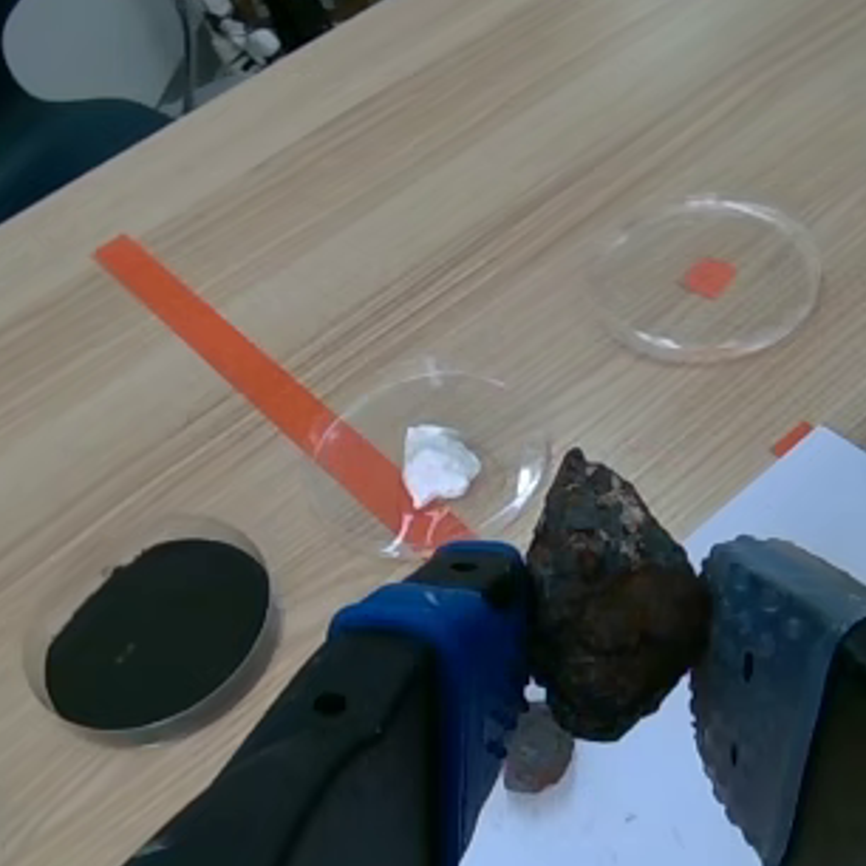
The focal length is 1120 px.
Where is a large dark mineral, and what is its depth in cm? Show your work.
Pixel: (609, 604)
Edges: (537, 597), (707, 592)
Span in the image = sqrt((707 - 537)^2 + (597 - 592)^2) = 170 px
Actual span ≈ 2.0 cm
Depth = focal length * actual span / span in the image = 1120 * 2.0 / 170 = 13.2 cm
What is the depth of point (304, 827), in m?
0.09
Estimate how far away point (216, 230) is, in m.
0.52
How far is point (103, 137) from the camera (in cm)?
113.3
